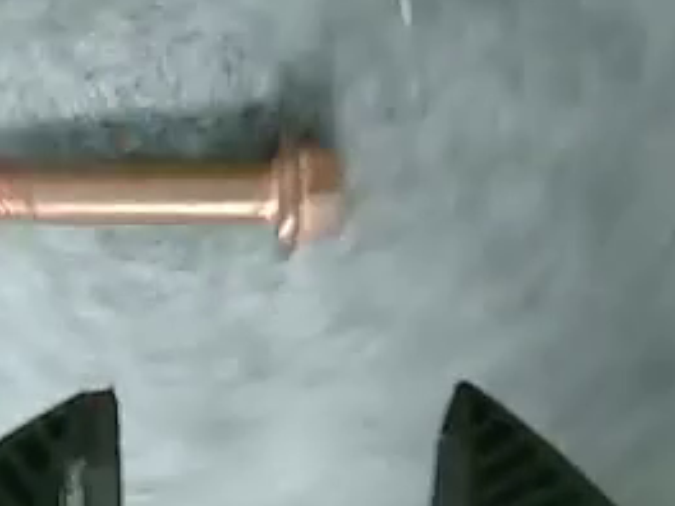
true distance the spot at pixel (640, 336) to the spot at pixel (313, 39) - 8.1cm
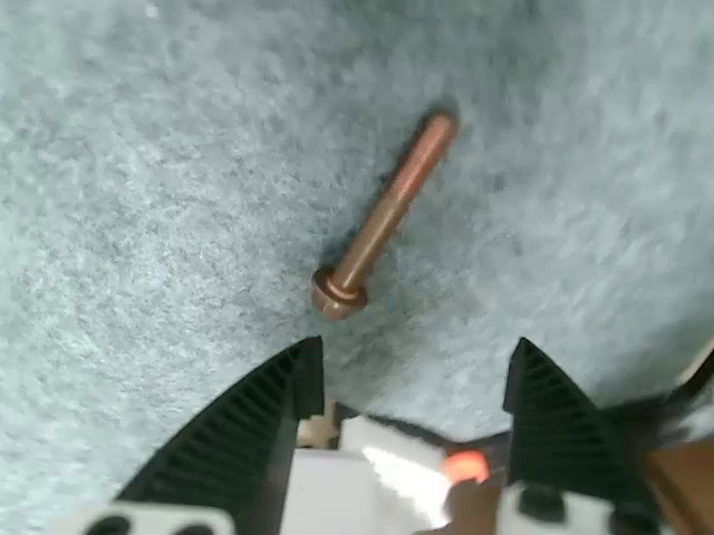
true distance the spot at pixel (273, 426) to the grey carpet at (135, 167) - 9.8cm
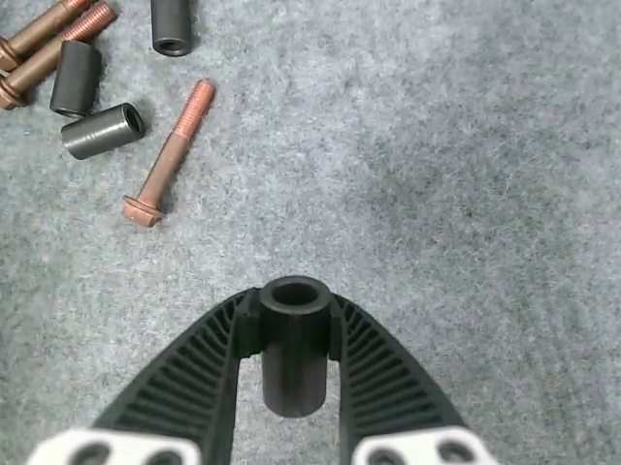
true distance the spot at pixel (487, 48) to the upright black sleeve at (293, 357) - 16.1cm
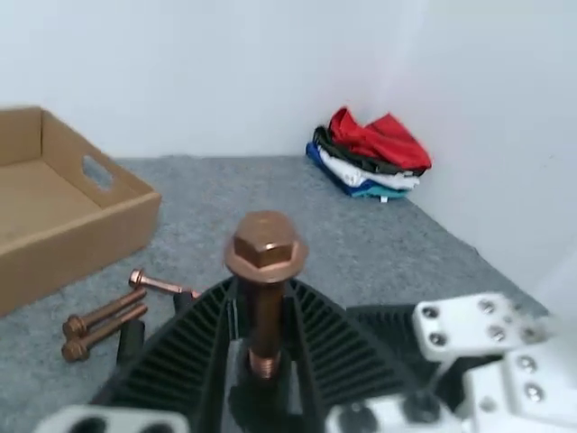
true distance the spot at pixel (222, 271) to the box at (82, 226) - 15.2cm
